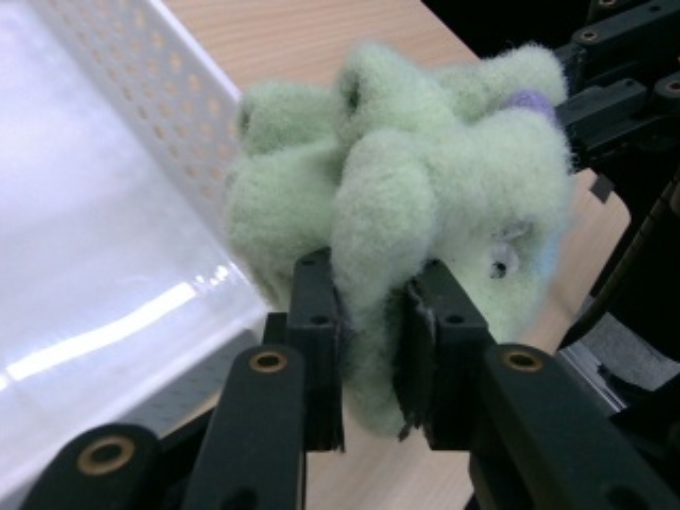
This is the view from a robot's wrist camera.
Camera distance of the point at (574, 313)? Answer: 36.0 centimeters
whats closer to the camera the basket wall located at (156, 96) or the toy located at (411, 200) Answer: The toy
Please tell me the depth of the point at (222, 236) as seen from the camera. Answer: 25.2 centimeters
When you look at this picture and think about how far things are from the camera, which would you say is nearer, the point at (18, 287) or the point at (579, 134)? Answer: The point at (579, 134)
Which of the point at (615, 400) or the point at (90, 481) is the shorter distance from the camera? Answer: The point at (90, 481)
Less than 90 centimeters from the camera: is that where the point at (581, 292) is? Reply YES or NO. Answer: YES
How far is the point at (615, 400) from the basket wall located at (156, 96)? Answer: 133.4 centimeters
